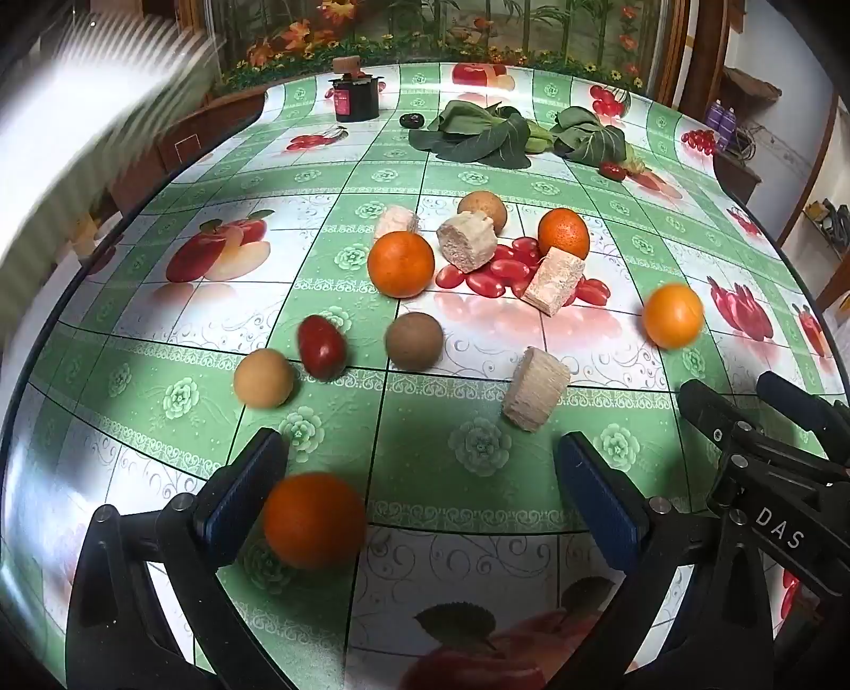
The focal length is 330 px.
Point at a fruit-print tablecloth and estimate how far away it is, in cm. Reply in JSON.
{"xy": [452, 478], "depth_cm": 10.7}
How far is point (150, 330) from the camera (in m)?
0.143
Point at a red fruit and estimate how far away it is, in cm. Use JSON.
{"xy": [322, 348], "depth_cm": 11.9}
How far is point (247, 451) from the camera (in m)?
0.090
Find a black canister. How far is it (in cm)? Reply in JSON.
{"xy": [357, 98], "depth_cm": 30.6}
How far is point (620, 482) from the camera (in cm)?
7.4
